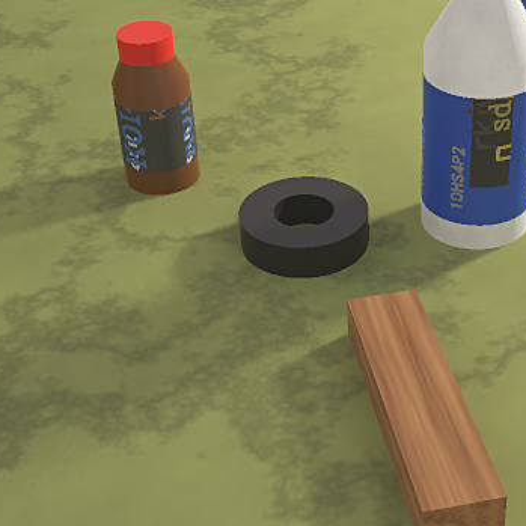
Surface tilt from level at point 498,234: 90 degrees
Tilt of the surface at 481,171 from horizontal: 90 degrees
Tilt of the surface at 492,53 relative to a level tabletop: 61 degrees
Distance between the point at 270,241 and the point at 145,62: 0.122 m
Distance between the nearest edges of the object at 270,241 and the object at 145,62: 0.054 m
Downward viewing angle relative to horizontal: 35 degrees
